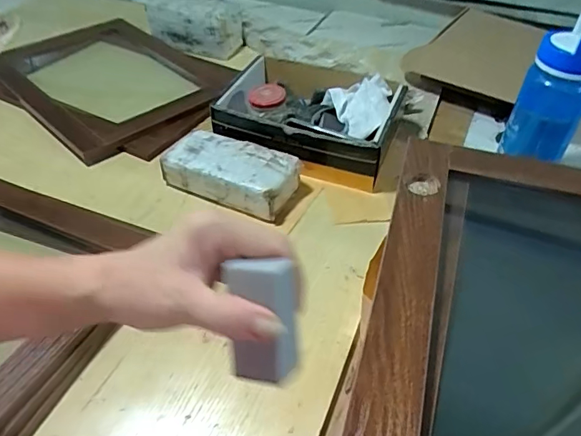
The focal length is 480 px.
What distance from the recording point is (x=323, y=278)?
0.682 metres

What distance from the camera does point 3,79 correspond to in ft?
3.413

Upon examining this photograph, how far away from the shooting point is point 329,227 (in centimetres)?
76.1

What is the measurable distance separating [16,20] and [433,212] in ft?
4.335

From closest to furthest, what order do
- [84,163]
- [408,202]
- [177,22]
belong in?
[408,202] → [84,163] → [177,22]

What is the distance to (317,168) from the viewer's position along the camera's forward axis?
80.6 cm

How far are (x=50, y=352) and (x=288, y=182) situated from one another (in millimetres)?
399

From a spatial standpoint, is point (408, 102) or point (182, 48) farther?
point (182, 48)

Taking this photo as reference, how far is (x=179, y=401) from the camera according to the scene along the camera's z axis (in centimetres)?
53.7

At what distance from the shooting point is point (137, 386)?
21.77 inches

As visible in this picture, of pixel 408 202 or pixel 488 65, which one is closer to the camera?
pixel 408 202

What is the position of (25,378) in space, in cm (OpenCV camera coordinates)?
(-28.5, 17.3, 51.7)

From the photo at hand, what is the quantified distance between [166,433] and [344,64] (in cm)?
81.0

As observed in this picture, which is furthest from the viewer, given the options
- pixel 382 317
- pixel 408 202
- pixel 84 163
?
pixel 84 163

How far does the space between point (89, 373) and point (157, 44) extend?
823mm

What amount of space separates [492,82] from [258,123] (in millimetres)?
666

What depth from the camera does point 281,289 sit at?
0.925ft

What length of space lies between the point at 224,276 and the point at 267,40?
93.3 centimetres

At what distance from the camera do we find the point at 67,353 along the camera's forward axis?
21.14 inches

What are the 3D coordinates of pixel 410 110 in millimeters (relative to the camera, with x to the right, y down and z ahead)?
(243, -216, 981)

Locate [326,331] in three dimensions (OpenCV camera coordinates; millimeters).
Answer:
(47, 147, 614)

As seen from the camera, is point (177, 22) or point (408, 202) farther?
point (177, 22)

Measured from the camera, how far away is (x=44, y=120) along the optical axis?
3.112 ft
